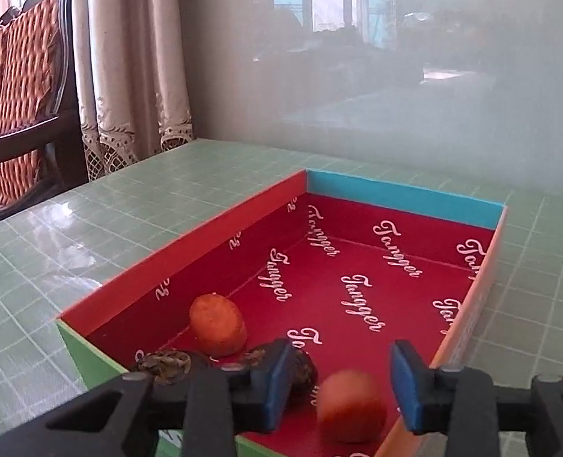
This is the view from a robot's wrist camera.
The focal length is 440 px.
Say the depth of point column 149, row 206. 18.6 in
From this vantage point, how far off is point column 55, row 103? 31.8 in
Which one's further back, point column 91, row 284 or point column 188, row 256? point column 91, row 284
